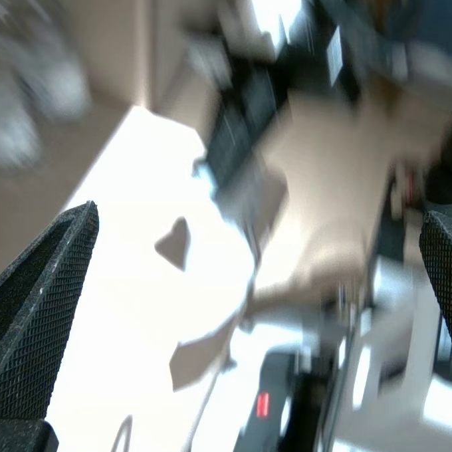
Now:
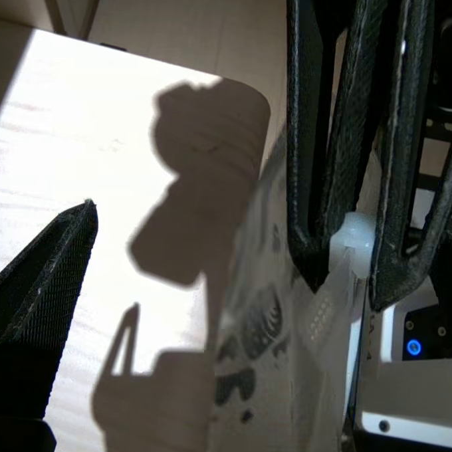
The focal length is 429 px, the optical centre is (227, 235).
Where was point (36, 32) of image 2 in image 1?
[134, 107]
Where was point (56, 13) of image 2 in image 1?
[149, 98]
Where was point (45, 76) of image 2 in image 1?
[135, 136]
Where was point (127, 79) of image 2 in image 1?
[189, 145]
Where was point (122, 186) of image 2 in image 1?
[174, 214]
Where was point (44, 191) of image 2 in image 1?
[121, 210]
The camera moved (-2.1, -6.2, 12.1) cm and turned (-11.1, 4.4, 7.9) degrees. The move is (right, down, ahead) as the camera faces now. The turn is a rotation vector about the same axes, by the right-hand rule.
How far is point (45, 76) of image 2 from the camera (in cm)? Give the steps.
Same point in image 1: (135, 136)
Lens distortion: small
With the camera's turn undone = (135, 136) rotated by (11.1, -4.4, -7.9) degrees = (73, 58)
Disparity in x = 73 - 45 = 28 px
Pixels from centre = 73 - 227 = -154 px
Depth = (focal length * move right - pixels from centre * move ahead) / disparity = (429 * (-2.1) - (-154) * 12.1) / 28 = (-900.9 - (-1863.4)) / 28 = 962.5 / 28 = 34.4 cm
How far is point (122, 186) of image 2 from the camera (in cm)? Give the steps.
Same point in image 1: (174, 214)
Lens distortion: small
With the camera's turn undone = (174, 214) rotated by (11.1, -4.4, -7.9) degrees = (130, 138)
Disparity in y = 138 - 186 = -48 px
Pixels from centre = 138 - 235 = -97 px
Depth = (focal length * move down - pixels from centre * move ahead) / disparity = (429 * (-6.2) - (-97) * 12.1) / (-48) = (-2659.8 - (-1173.7)) / (-48) = -1486.1 / (-48) = 31.0 cm
